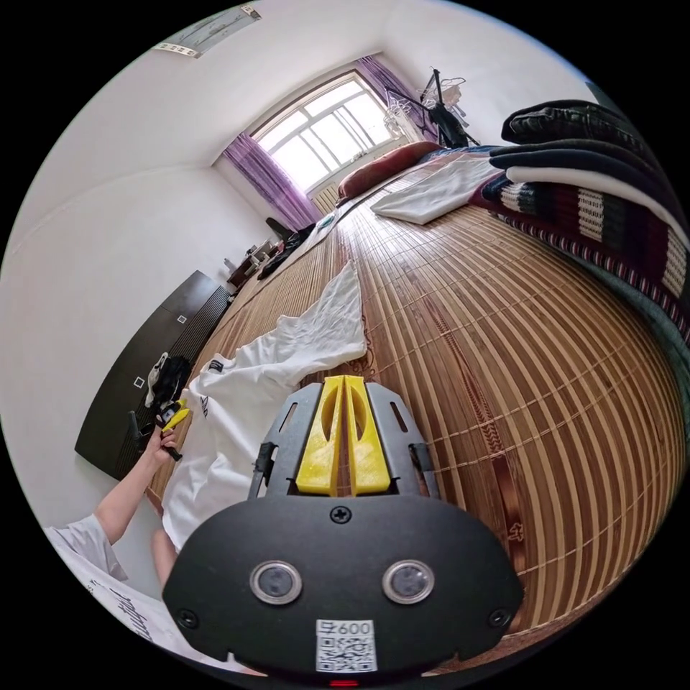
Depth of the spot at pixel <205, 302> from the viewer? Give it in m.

about 2.047 m

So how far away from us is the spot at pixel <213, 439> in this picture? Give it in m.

about 0.445 m

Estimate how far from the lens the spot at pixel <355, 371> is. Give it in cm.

about 24.4 cm

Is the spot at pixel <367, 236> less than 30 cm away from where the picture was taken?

nope

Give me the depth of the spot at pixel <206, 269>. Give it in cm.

about 226.2 cm

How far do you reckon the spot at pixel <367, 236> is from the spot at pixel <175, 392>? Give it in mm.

about 1476 mm

